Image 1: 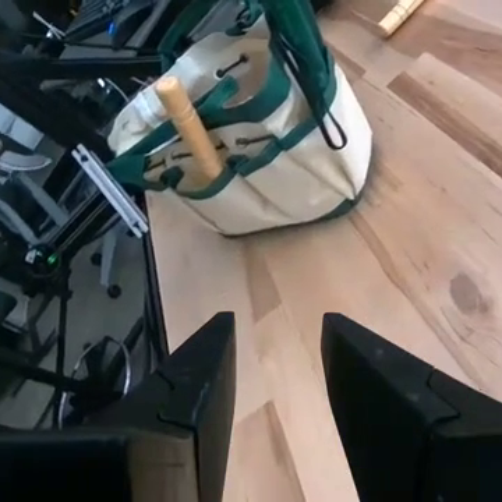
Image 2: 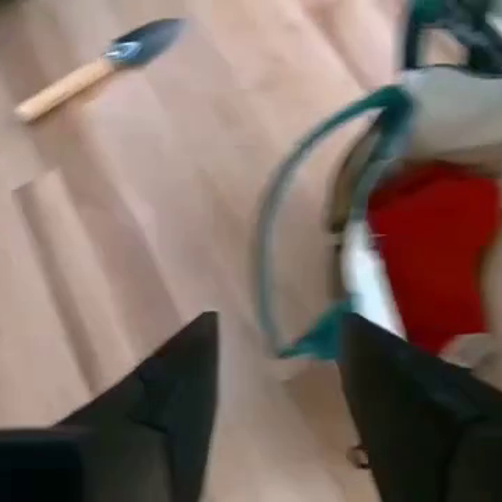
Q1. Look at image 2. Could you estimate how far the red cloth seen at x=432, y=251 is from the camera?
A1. approximately 27.8 cm

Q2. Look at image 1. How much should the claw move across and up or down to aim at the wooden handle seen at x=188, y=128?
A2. left 4.8 cm, then up 2.7 cm

